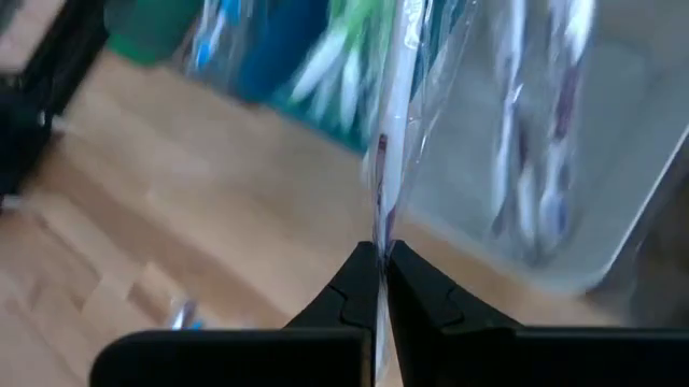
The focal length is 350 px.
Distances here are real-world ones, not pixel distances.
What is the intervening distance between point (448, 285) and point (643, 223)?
235mm

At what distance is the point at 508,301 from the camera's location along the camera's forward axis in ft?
0.81

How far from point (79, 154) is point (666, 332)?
50.1 cm

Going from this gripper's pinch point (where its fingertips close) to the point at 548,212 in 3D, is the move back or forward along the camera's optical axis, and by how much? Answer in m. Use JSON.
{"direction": "forward", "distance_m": 0.121}

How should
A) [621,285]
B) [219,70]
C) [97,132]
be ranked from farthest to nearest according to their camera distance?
[97,132], [219,70], [621,285]

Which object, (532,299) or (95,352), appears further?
(95,352)

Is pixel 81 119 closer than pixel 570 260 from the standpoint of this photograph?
No

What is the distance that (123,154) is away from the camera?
0.38 metres

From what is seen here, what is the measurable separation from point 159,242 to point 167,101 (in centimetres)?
15.0

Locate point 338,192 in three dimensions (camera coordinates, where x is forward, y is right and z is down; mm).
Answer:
(298, -11, -1)

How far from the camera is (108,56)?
412 millimetres

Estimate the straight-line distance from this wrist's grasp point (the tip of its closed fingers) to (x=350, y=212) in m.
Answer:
0.18

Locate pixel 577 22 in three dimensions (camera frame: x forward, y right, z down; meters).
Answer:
(0.202, 0.132, -0.100)

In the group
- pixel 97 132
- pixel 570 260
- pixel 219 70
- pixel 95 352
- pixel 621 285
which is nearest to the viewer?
pixel 570 260

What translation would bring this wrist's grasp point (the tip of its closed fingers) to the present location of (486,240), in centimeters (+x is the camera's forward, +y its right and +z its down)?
(14.6, 8.8, 1.6)

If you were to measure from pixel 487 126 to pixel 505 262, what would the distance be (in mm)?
104

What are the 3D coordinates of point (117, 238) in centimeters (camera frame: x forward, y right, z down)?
(35.6, -24.1, 4.6)

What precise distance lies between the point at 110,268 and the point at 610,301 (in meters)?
0.43

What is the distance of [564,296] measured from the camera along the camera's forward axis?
0.776 feet

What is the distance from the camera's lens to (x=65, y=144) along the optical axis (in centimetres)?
40.5

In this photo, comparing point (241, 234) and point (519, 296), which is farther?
point (241, 234)

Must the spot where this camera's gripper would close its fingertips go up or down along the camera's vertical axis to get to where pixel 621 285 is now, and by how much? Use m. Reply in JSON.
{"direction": "down", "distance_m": 0.042}

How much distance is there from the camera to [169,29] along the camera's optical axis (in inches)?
14.28

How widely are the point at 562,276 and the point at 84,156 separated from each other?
47.2 cm

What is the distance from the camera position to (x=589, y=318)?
23.0 cm

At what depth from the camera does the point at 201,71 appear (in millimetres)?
298

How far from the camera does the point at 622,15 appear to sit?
8.98 inches
